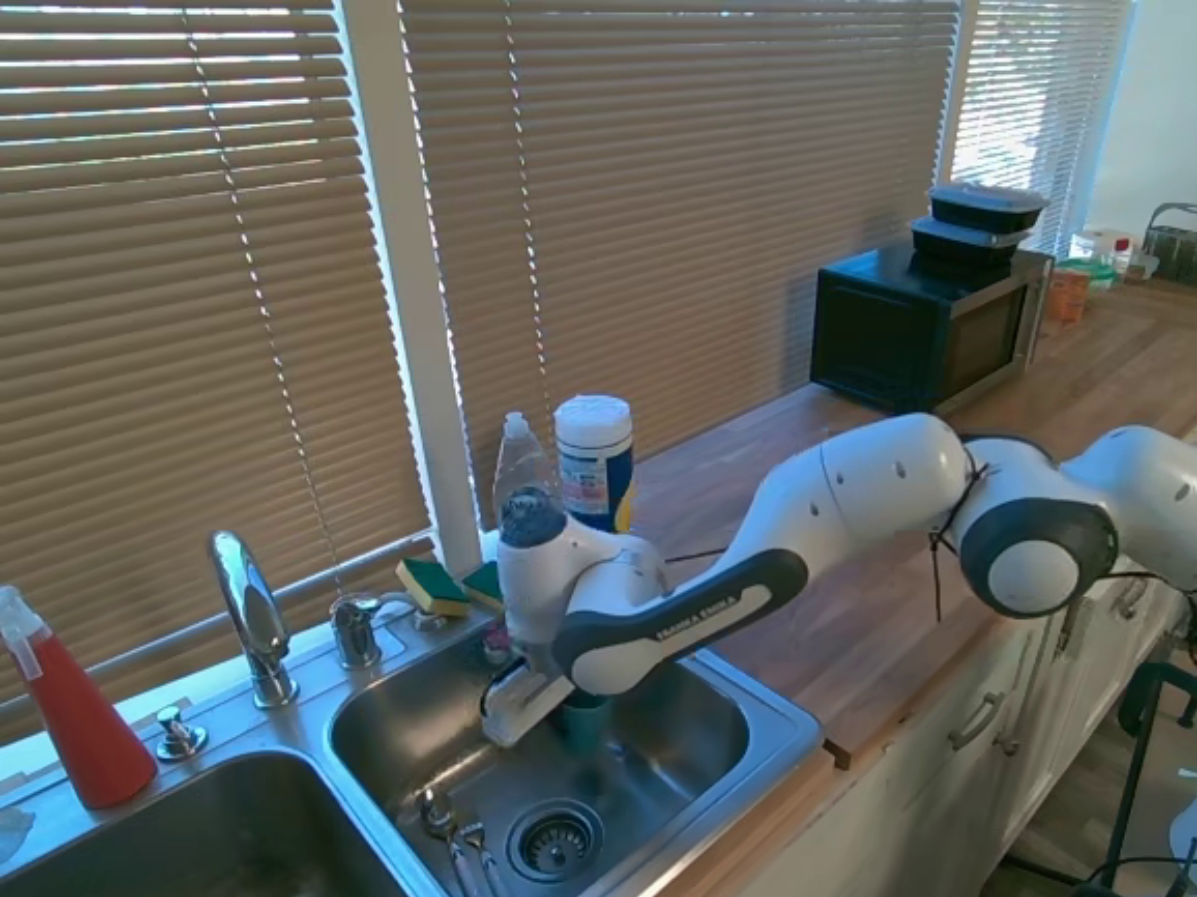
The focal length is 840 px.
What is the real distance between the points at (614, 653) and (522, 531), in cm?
16.1
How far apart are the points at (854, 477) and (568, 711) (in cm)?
49.8
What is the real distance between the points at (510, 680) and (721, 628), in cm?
27.7
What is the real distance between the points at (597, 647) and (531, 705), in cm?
21.3
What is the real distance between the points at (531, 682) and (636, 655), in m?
0.199
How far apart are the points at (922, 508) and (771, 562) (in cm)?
13.7
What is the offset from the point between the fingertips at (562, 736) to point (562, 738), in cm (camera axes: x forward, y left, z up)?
-1.8, -0.2, 0.3
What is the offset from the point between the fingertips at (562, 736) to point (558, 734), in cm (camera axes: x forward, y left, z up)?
-2.4, 0.2, 0.9
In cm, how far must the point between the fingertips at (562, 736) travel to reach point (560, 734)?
2.8
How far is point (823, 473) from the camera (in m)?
0.739
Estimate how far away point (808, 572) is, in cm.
75.3
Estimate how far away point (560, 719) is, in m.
1.017
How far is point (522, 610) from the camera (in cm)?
86.5
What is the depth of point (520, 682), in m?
0.911
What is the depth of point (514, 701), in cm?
91.0
